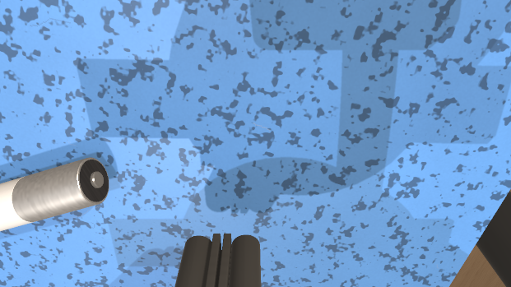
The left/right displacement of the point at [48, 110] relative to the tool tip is 2.0 in to the left.
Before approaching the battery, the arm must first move 2.1 in to the left and 0.7 in up.
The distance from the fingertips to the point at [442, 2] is 3.6 in.
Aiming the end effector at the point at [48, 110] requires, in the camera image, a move up.
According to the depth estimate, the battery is 3.9 in from the camera.
